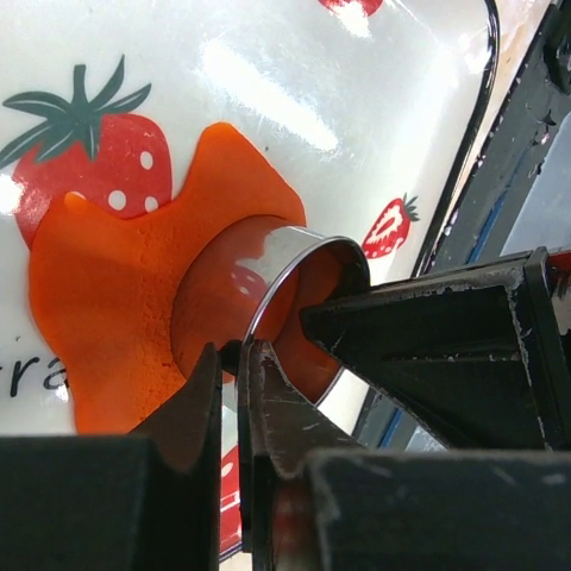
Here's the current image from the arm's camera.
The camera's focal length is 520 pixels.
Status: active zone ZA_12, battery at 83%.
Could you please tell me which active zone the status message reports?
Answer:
The active zone is ZA_12.
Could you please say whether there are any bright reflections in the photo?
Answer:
Yes, there are bright white reflections on the glossy patterned surface.
How close are the fingertips to the dough located at (107, 309), distance-wise? Give it in mm. Leave out the unit.
Answer:
39
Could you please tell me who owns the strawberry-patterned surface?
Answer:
I'm sorry, but the photo can't show who owns it.
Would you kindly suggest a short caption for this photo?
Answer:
Gripper pressing a metal cutter into orange dough
